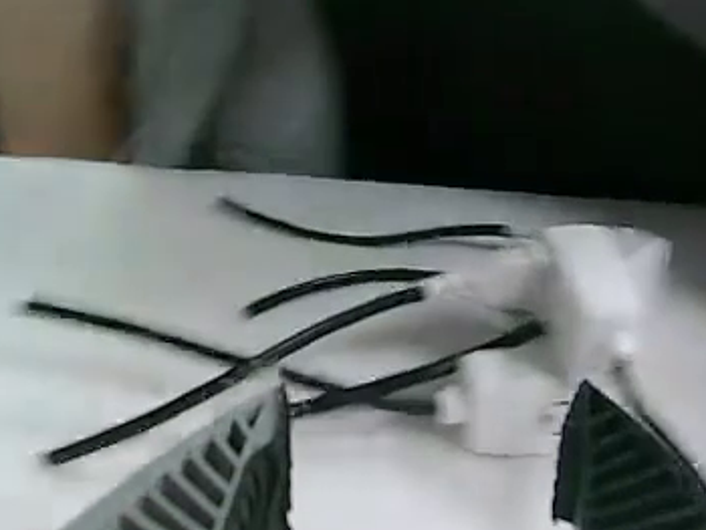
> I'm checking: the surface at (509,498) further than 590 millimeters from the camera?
nope
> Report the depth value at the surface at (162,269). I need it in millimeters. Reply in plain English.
About 364 millimeters from the camera.
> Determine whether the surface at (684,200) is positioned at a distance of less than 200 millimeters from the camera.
nope
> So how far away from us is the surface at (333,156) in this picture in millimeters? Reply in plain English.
Estimated at 477 millimeters.
